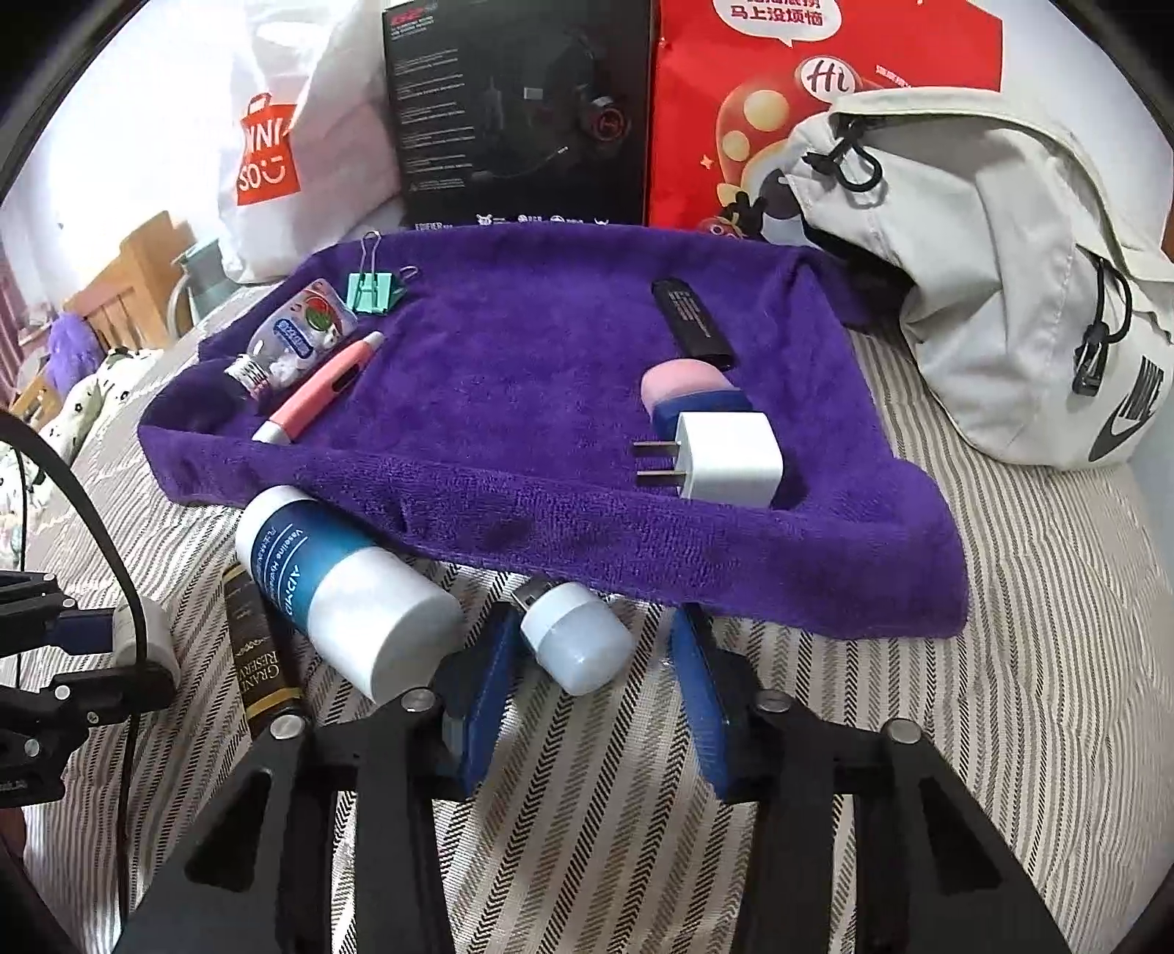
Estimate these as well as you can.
Operator: Which one's further back, the purple towel at x=558, y=456 or the black stick at x=690, y=316?
Robot: The black stick
Operator: how far is the white plug adapter at x=727, y=459 from the mint binder clip at x=375, y=290 in real life
A rough figure will do.
Robot: 23 cm
Operator: Distance, the small white bulb-shaped bottle at x=580, y=646 to the black stick at x=690, y=316? A rough figure will do.
Robot: 17 cm
Operator: Grasp planning: width of the small white bulb-shaped bottle at x=580, y=646? A rough figure will do.
Robot: 2 cm
